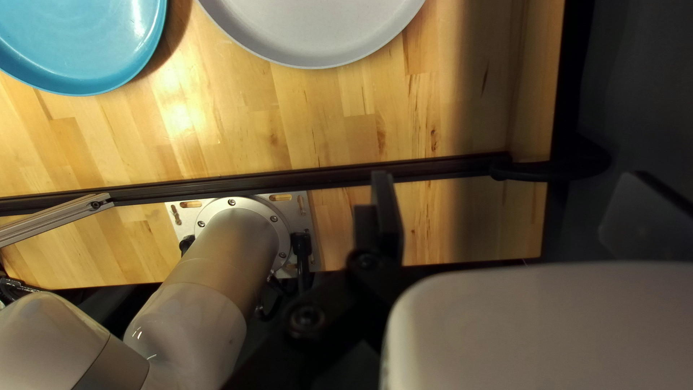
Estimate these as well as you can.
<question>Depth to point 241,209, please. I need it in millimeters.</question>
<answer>approximately 469 millimeters</answer>
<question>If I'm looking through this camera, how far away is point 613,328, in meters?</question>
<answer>approximately 0.065 meters</answer>
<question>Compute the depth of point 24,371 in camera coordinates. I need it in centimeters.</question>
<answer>approximately 21.5 centimeters</answer>
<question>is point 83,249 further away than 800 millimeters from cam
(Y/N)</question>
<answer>N</answer>
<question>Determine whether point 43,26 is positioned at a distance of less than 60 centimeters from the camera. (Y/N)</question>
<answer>Y</answer>
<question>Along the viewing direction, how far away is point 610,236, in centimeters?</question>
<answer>approximately 14.4 centimeters</answer>
